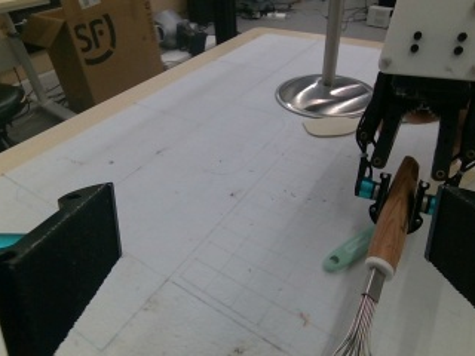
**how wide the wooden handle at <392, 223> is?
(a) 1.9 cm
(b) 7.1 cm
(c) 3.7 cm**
(a) 1.9 cm

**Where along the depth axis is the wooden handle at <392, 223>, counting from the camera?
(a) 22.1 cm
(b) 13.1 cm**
(a) 22.1 cm

